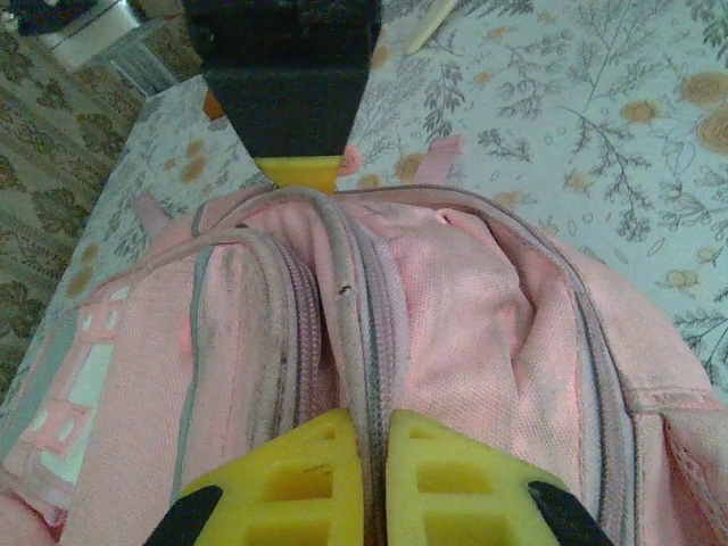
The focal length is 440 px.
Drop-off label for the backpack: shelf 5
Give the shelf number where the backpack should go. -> Shelf 5
What's the depth of the backpack at <478, 341> in this frame? A rough figure will do. Spell it out. -> Eleven centimetres.
The point at <5, 246> vs the point at <315, 390>: how much deeper into the scene is the first? A rough figure will do. Spell it out. -> Thirty-nine centimetres.
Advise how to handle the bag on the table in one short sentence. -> Grip the fabric gently and avoid snagging the zippers.
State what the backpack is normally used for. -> Carrying belongings
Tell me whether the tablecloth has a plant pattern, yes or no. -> Yes, it does.
Not the pixel distance, the real one: how far is the point at <639, 501> from the backpack at <478, 341>? A rough figure will do. Spell it out. -> Six centimetres.
